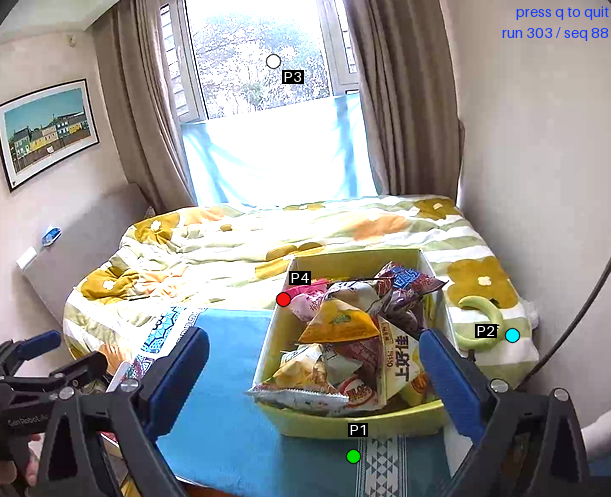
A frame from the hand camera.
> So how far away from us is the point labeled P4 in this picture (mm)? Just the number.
394
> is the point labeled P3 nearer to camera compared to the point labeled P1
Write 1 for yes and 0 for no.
0
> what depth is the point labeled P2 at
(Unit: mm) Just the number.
508
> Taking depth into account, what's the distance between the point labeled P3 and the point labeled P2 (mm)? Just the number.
1767
